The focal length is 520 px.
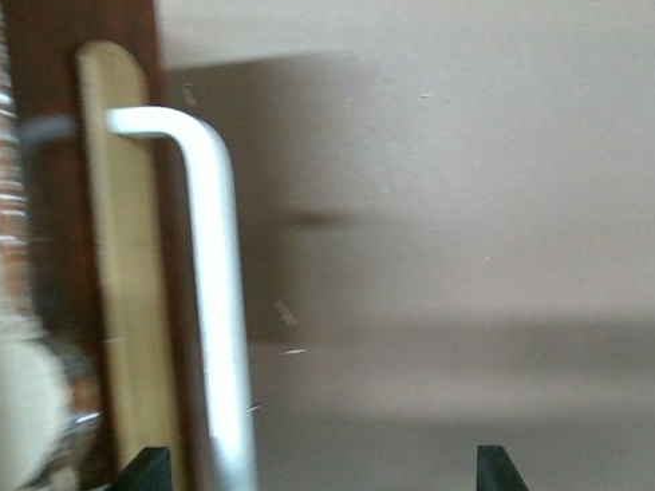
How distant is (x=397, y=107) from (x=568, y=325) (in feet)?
0.502

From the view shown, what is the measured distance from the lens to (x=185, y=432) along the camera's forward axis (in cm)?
18.0

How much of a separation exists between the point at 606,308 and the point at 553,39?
0.146 m

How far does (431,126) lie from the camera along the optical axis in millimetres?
285

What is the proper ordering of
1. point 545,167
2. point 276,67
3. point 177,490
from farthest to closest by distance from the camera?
point 276,67
point 545,167
point 177,490

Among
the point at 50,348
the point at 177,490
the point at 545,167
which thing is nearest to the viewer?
the point at 50,348

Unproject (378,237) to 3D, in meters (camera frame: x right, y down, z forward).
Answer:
(0.029, -0.005, 0.297)

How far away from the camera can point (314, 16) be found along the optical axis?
11.65 inches

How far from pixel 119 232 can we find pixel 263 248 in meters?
0.152

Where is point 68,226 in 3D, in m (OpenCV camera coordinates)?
(-0.074, -0.005, 0.152)

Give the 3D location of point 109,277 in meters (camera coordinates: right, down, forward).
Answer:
(-0.066, 0.010, 0.161)

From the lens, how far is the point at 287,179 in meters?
0.307

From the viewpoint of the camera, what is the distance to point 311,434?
317mm

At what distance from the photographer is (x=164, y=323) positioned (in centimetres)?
17.7

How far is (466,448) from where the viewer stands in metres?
0.295

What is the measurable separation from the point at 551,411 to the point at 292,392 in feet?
0.497

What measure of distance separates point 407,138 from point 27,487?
0.755 ft

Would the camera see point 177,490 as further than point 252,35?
No

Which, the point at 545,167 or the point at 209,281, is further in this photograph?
the point at 545,167

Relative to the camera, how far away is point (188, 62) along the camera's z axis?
0.316 metres

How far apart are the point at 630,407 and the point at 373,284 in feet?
0.516

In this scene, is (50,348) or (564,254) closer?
(50,348)

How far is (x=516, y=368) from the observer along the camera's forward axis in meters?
0.284
